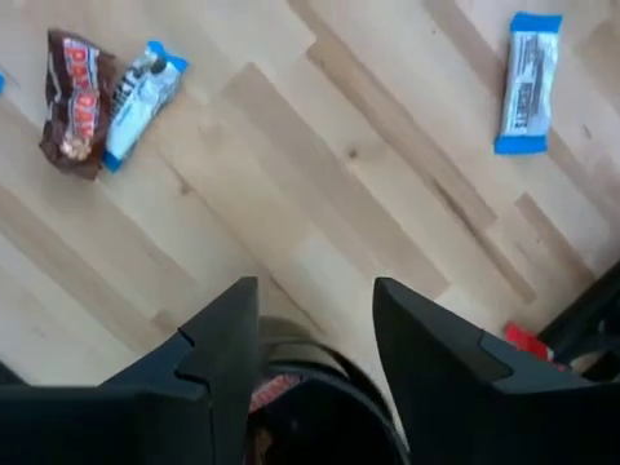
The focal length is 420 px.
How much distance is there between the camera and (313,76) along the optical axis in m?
0.287

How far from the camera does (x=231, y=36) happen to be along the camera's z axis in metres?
0.276

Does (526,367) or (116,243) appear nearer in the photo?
(526,367)

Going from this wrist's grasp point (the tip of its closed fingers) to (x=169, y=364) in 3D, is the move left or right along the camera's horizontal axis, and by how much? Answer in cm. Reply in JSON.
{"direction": "left", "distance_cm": 2.6}

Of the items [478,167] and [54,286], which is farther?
[478,167]

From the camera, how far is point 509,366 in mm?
64

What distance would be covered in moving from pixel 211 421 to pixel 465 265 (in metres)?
0.293

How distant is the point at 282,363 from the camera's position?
0.202 meters

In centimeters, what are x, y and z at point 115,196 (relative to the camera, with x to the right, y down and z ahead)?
(-13.3, -2.4, 28.1)

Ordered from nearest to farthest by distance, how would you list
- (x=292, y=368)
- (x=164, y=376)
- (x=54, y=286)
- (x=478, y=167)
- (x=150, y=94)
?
(x=164, y=376) < (x=292, y=368) < (x=150, y=94) < (x=54, y=286) < (x=478, y=167)

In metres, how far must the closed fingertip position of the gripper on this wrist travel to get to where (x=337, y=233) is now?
0.198

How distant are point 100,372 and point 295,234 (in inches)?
6.87

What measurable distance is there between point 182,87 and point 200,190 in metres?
0.070

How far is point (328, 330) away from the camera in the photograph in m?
0.317

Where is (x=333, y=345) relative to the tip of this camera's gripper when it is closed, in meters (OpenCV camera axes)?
(0.013, 0.068, 0.210)

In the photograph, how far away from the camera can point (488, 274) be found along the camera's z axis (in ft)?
1.074

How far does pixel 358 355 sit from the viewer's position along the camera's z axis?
0.324m

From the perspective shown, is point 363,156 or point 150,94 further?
point 363,156

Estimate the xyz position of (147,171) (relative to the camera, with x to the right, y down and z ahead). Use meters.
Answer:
(-0.111, -0.042, 0.282)

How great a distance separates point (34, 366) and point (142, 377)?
0.983 feet

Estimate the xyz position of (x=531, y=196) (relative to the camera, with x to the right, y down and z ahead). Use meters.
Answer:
(0.165, -0.027, 0.322)

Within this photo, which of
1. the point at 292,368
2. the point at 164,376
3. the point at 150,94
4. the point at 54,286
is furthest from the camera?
the point at 54,286

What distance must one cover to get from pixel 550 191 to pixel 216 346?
324 mm

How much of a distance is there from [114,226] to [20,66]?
0.119 meters

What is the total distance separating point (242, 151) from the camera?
0.288 metres

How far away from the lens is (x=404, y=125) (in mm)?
301

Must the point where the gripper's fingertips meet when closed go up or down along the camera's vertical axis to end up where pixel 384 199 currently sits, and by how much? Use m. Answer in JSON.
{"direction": "up", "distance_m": 0.041}
